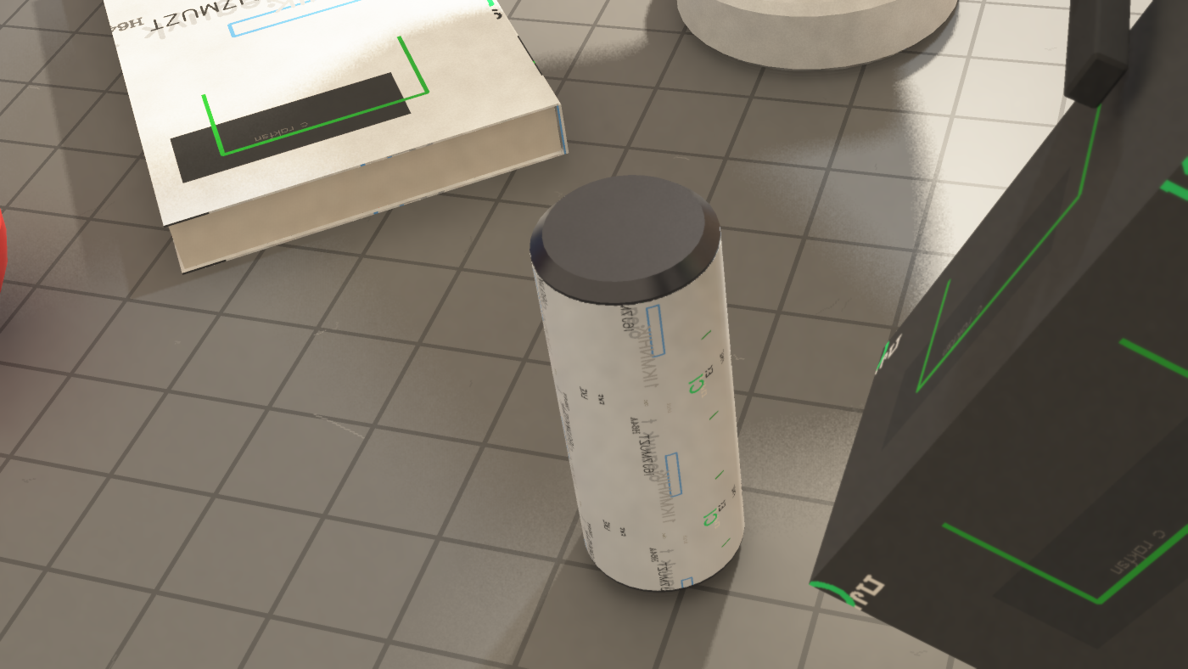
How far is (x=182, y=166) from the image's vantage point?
0.677 meters

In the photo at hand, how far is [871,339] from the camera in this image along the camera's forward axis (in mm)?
596

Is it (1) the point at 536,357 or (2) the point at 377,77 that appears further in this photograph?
(2) the point at 377,77

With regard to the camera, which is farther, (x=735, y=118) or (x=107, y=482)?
(x=735, y=118)

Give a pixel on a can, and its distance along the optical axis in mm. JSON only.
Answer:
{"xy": [643, 377], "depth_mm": 453}

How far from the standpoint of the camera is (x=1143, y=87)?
25.7 centimetres

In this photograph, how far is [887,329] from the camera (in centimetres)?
59.9

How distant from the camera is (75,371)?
634 millimetres

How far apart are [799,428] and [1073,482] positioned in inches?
11.79

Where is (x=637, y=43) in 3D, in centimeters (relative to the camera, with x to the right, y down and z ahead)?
(2.0, -13.3, 75.0)

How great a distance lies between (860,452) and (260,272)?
389mm

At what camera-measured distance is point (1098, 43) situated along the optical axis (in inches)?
10.00

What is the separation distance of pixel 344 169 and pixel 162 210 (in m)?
0.074

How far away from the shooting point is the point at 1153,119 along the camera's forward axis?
0.243 meters

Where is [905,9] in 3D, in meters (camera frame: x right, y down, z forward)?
(0.134, -0.139, 0.703)

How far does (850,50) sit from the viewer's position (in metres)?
0.707

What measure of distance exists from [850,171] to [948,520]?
15.49 inches

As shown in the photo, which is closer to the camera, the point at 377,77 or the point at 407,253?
the point at 407,253
